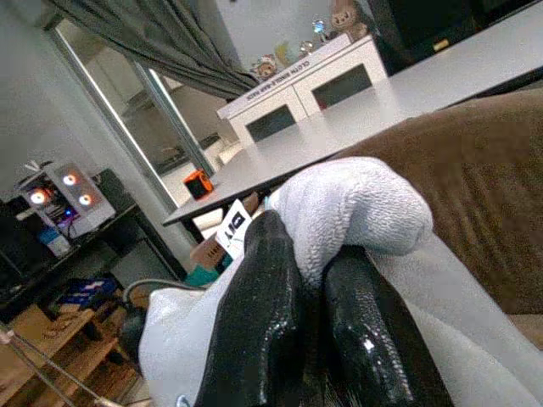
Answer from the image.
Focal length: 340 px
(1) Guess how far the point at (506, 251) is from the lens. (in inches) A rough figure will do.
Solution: 22 inches
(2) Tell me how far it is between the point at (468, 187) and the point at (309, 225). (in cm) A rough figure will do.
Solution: 61 centimetres
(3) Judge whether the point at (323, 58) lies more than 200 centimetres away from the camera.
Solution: no
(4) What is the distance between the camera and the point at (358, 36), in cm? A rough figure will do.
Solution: 146 centimetres
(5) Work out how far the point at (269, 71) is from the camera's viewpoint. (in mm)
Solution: 1633 millimetres
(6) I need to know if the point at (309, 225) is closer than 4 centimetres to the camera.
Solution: no
